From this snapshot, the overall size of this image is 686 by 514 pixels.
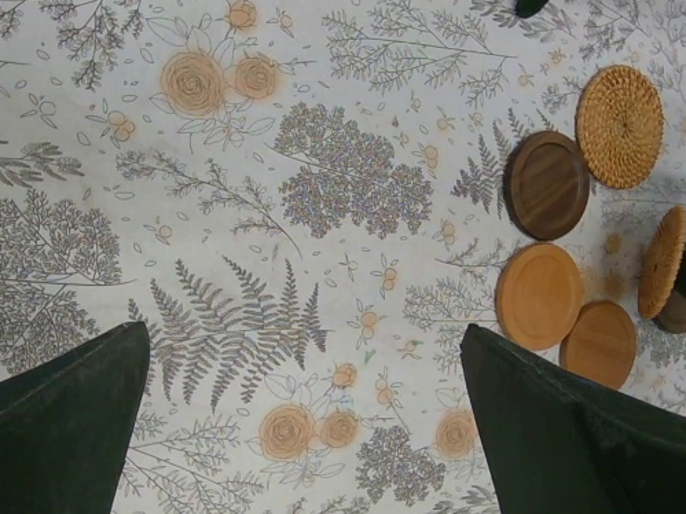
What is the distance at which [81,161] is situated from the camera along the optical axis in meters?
0.30

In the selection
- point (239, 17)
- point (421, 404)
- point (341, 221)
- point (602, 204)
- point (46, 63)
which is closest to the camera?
point (46, 63)

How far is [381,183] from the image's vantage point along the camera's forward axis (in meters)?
0.39

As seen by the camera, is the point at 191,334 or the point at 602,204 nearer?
the point at 191,334

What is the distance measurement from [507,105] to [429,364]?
215mm

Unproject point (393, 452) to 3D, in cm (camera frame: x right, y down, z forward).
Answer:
(3.9, 14.9, 40.9)

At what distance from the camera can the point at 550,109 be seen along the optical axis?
18.10 inches

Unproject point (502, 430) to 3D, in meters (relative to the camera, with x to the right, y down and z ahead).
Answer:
(0.035, 0.039, 0.121)

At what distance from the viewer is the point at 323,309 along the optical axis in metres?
0.38

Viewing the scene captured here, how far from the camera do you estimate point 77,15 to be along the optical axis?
30.0cm

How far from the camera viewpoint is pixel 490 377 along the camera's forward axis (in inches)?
5.10

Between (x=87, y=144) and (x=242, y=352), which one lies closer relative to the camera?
(x=87, y=144)

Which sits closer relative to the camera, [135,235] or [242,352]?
[135,235]

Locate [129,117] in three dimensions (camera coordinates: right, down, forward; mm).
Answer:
(-126, -83, 315)

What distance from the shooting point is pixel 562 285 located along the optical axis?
0.47m

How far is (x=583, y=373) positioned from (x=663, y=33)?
1.054ft

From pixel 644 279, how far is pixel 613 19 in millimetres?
231

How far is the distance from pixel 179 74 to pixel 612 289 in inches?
16.22

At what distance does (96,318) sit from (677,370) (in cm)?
54.4

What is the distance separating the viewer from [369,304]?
39.2 centimetres

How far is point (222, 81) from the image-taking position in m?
0.34

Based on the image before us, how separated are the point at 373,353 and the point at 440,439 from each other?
3.81 inches

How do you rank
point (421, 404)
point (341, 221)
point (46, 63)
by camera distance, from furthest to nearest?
point (421, 404), point (341, 221), point (46, 63)
